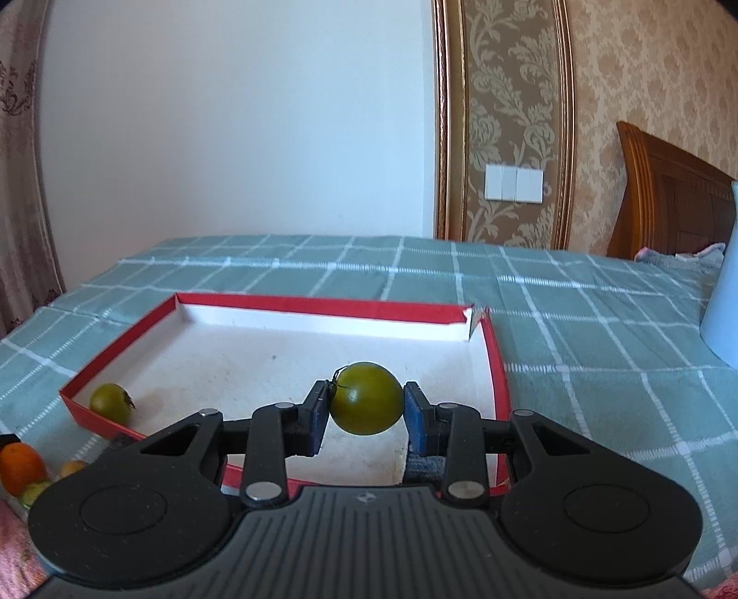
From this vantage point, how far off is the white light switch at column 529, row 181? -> Close to 0.789 metres.
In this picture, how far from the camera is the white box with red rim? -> About 0.294 metres from the camera.
